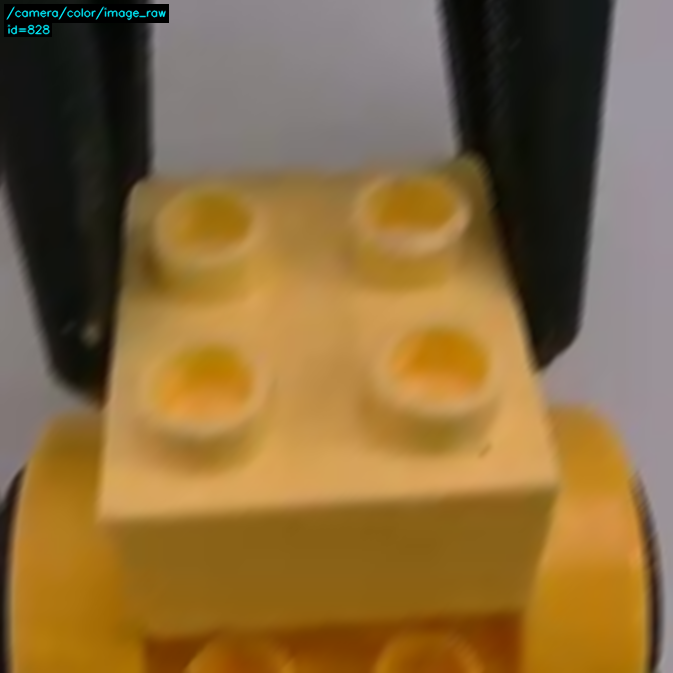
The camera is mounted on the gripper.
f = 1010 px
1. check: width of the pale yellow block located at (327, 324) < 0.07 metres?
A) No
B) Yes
B
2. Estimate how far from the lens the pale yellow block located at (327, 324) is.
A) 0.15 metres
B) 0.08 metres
B
